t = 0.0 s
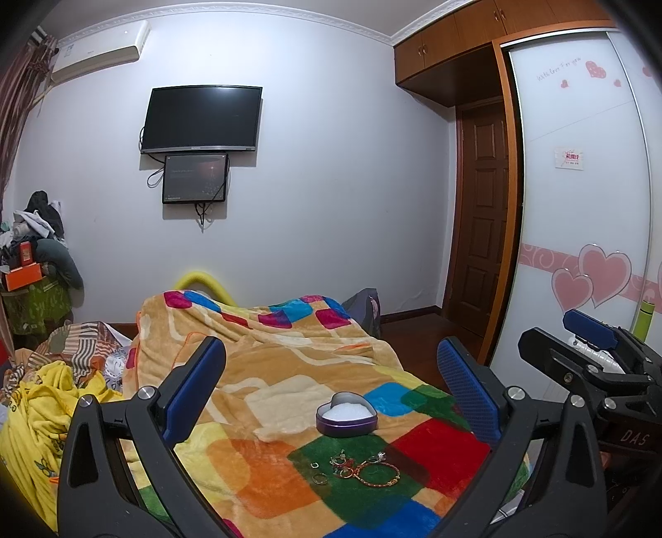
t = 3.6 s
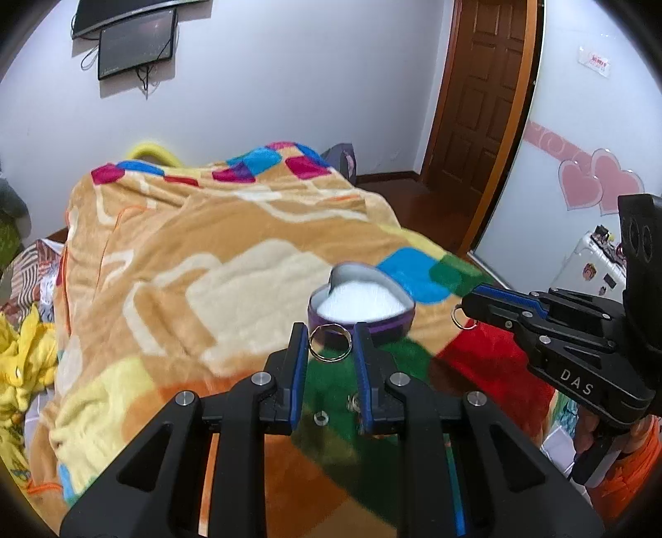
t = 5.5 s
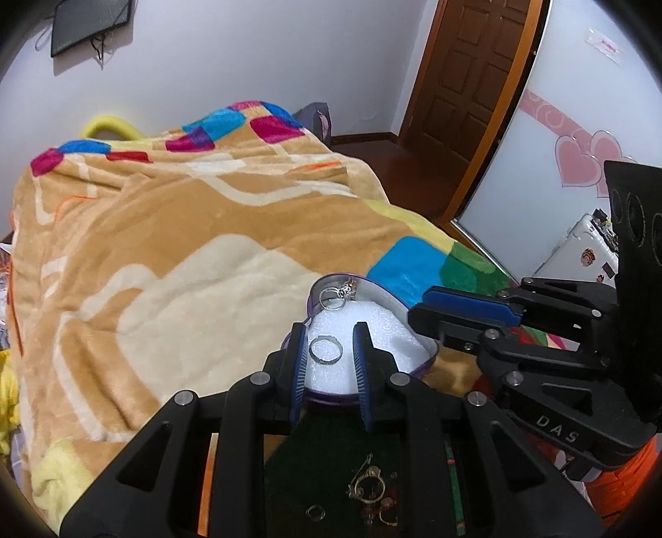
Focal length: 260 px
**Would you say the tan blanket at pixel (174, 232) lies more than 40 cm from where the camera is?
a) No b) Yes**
a) No

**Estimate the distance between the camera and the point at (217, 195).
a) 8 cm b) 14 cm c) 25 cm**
c) 25 cm

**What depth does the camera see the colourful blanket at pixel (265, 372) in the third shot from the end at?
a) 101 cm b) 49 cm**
b) 49 cm

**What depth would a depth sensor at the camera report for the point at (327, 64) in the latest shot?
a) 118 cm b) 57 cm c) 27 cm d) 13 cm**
a) 118 cm

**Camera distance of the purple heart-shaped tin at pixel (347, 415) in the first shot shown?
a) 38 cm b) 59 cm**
a) 38 cm

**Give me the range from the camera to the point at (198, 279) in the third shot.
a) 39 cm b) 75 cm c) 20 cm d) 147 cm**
c) 20 cm

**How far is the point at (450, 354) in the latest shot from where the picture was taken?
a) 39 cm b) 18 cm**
b) 18 cm

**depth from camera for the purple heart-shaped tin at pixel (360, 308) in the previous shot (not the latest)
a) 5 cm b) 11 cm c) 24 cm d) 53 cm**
c) 24 cm

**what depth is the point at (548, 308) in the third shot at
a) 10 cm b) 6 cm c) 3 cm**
a) 10 cm

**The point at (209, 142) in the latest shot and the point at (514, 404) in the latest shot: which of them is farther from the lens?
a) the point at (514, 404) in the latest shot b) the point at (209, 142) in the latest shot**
b) the point at (209, 142) in the latest shot

